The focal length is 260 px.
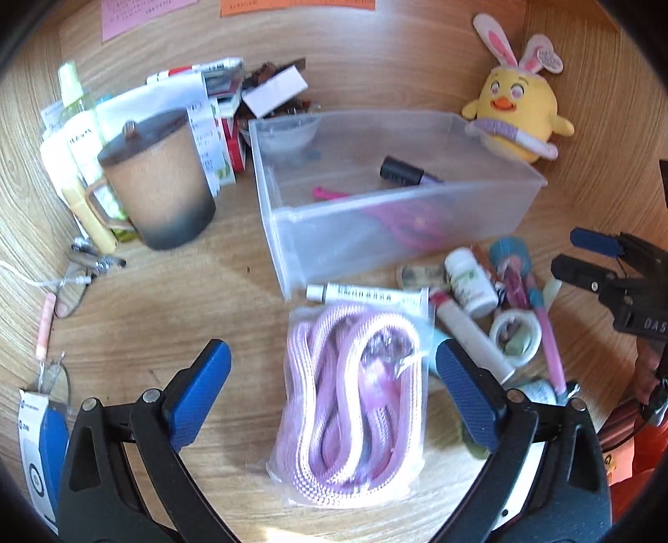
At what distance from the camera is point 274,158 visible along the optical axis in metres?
0.265

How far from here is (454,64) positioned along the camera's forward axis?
298mm

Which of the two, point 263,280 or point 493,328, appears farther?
point 263,280

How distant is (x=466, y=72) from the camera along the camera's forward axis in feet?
1.012

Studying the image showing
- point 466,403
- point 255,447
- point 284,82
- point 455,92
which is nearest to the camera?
point 466,403

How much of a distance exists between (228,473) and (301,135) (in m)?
0.301

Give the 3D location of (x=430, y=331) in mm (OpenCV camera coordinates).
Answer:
(62, 40, 153)

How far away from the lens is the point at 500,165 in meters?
0.225

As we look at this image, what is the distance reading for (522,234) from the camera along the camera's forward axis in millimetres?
232

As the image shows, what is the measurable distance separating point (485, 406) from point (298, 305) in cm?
14.1

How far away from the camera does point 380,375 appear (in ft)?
0.413

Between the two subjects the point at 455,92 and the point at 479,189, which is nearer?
the point at 479,189

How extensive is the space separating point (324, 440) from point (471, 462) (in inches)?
3.80

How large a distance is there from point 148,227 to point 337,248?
0.169 m

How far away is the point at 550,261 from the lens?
20.8cm

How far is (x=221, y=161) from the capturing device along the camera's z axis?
0.834ft

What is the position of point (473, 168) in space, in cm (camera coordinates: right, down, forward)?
(17.5, -12.7, 27.0)

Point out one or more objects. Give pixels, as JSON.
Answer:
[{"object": "woven cord", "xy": [355, 401]}]
